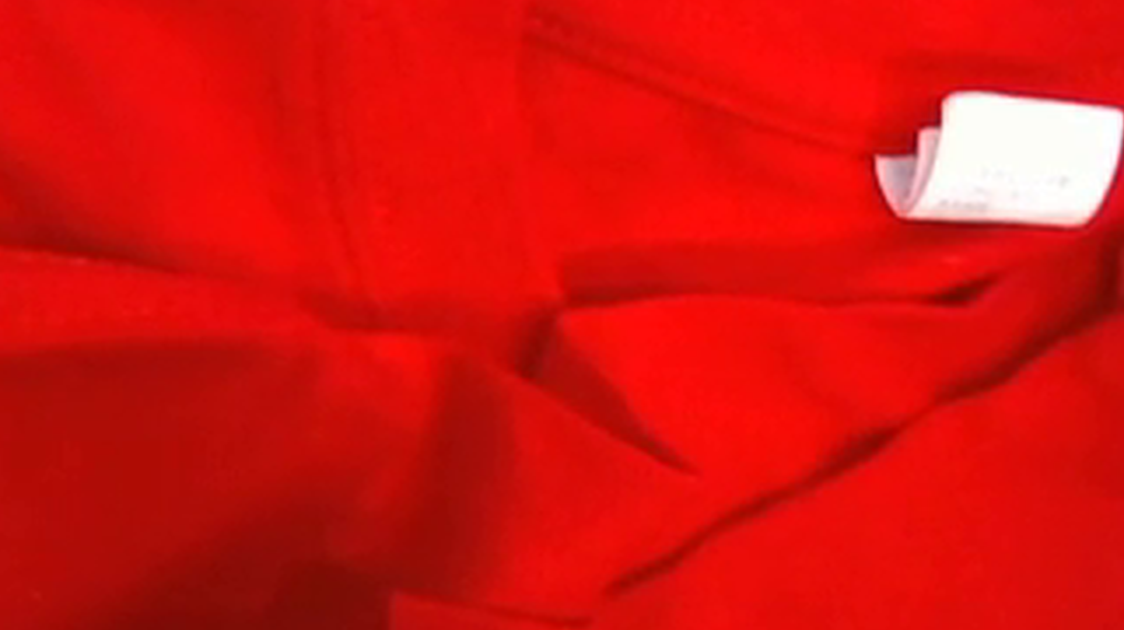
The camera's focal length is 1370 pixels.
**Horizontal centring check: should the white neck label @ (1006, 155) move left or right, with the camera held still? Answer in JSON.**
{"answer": "left"}

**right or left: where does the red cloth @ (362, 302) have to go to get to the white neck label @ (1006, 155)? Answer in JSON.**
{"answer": "right"}

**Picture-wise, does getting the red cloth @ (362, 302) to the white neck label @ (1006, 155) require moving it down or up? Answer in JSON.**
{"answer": "up"}

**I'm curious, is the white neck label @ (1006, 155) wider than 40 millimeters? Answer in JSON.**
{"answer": false}

